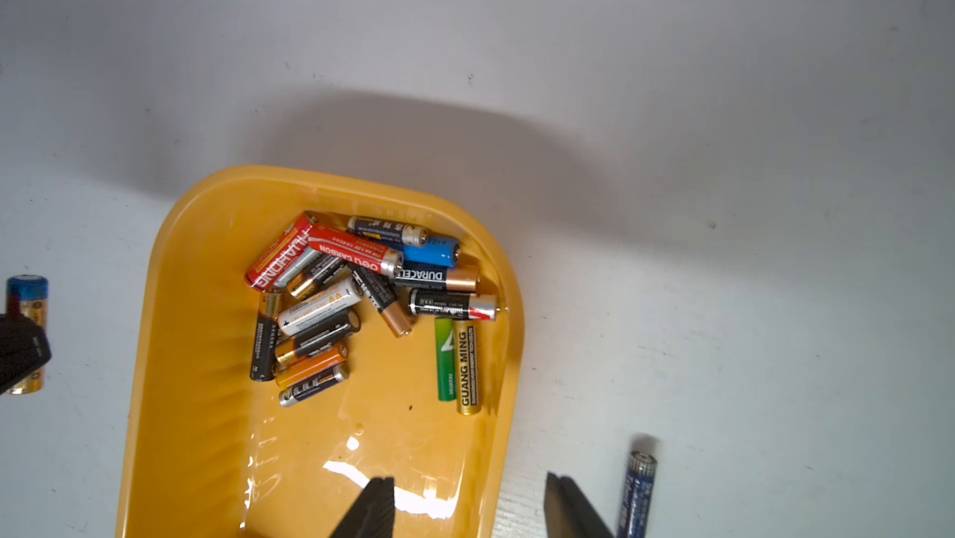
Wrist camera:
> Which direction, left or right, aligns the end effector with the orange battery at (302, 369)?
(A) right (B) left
B
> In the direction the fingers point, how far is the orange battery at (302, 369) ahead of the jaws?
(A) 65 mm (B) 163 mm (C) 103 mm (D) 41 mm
C
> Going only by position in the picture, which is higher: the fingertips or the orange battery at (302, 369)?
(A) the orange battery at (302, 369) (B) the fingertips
A
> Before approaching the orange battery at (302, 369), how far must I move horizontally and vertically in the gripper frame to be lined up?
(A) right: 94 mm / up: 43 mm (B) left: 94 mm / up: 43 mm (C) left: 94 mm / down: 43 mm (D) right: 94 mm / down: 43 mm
C
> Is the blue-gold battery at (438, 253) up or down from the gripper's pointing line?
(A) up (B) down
A
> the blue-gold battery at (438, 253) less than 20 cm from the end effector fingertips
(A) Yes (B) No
A
